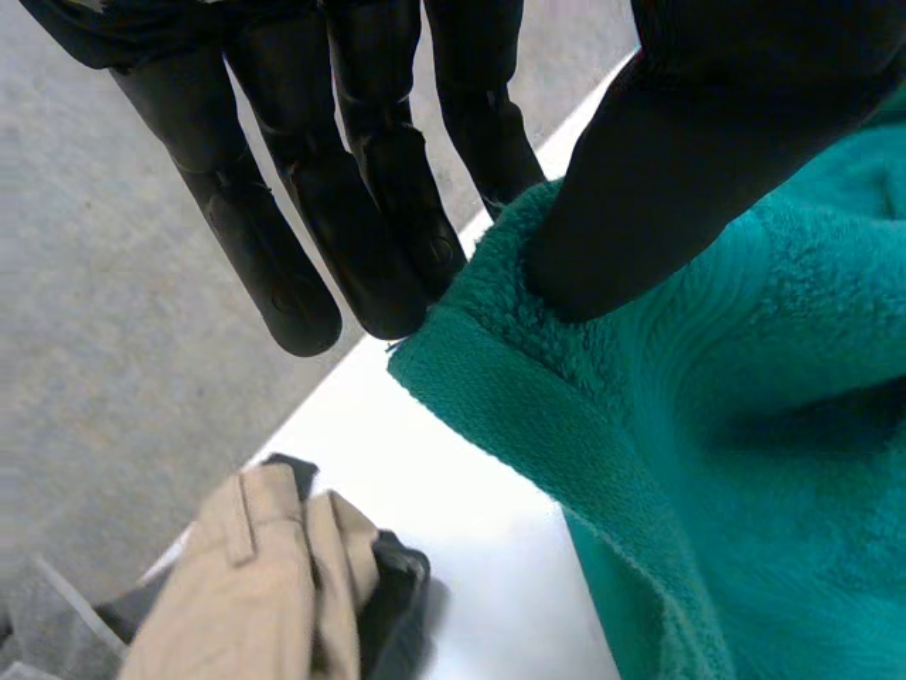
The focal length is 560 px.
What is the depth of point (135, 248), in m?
0.595
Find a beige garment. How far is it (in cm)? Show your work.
Pixel: (272, 580)
Edges: (173, 572), (377, 572)
Span in the image = 377 − 173 = 204 px
True span ≈ 11.0 cm
Distance = focal length × true span / span in the image = 560 × 11.0 / 204 = 30.2 cm
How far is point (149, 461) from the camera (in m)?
0.627
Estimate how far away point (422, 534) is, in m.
0.384
